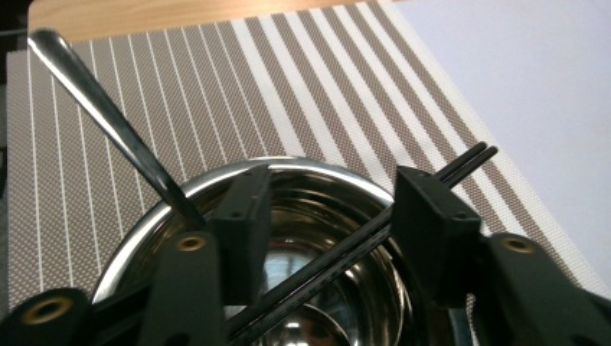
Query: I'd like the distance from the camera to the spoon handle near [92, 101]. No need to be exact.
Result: Roughly 0.11 metres
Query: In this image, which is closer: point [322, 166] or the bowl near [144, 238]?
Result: The bowl near [144, 238]
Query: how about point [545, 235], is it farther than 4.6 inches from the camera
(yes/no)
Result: Yes
